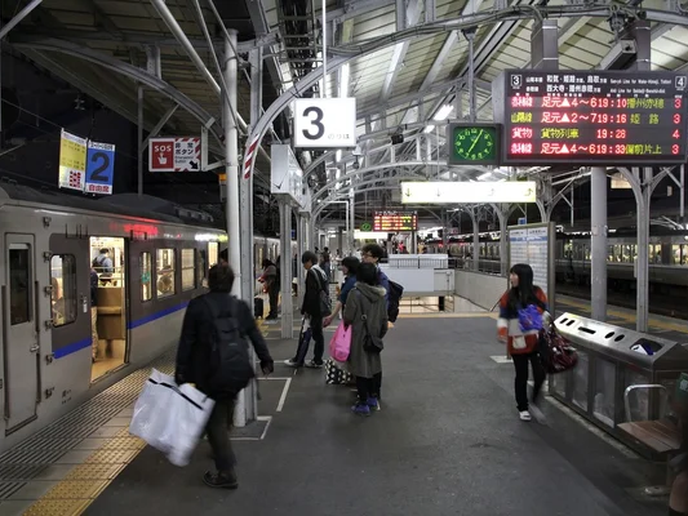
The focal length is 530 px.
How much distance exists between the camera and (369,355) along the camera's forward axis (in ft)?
17.4

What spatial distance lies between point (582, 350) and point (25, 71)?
44.4ft

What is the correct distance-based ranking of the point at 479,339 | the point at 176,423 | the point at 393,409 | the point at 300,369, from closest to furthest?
the point at 176,423 → the point at 393,409 → the point at 300,369 → the point at 479,339

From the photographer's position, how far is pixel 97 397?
6.19m

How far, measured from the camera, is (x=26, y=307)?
4900mm

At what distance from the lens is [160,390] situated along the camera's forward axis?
3.58 metres

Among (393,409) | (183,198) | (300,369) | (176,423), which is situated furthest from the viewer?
(183,198)

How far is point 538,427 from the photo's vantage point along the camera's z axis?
5.00 m

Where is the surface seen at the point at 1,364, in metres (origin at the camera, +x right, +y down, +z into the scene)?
(-2.87, 0.89, 4.44)

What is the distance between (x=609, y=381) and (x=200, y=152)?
22.6 ft

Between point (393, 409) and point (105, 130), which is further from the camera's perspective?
point (105, 130)

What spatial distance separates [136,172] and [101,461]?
59.7 ft

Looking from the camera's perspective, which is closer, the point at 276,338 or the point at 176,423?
the point at 176,423

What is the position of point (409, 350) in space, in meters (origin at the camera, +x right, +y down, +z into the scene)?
(1.06, 1.49, 8.56)

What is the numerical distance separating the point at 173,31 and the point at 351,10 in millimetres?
3191

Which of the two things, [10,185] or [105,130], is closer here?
[10,185]

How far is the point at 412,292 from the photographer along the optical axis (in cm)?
1706

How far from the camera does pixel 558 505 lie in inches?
139

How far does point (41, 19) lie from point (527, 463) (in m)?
6.96

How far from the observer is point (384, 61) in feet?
32.1

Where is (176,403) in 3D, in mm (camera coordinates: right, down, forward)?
(-1124, 972, 3544)

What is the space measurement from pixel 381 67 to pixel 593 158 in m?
5.15

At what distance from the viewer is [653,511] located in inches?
136
